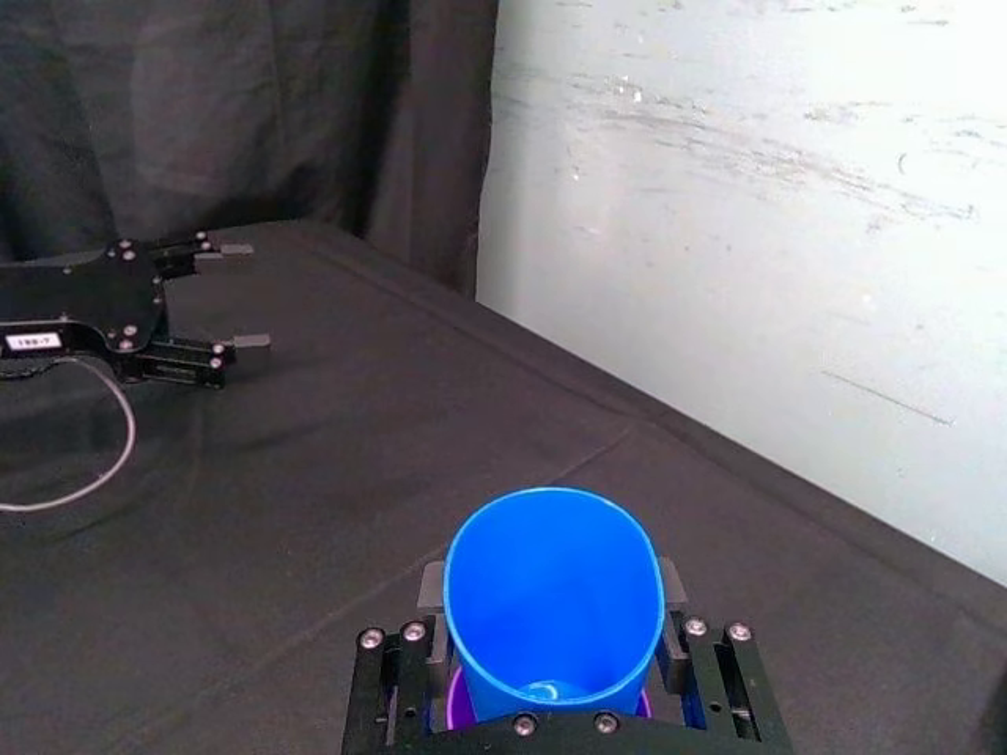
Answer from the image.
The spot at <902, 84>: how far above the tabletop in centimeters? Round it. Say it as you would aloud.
twenty-three centimetres
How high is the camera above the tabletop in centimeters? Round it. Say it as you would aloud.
twenty-seven centimetres
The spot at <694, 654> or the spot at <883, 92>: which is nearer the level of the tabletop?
the spot at <694, 654>
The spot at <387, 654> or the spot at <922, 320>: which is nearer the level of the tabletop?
the spot at <922, 320>
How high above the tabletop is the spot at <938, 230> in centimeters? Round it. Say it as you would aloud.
twelve centimetres
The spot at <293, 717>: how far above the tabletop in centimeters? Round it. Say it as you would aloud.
zero centimetres
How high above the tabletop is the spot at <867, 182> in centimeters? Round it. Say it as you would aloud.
fourteen centimetres
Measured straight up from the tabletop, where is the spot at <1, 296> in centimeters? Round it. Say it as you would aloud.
thirteen centimetres
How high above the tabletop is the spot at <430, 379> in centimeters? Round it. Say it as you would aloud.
zero centimetres
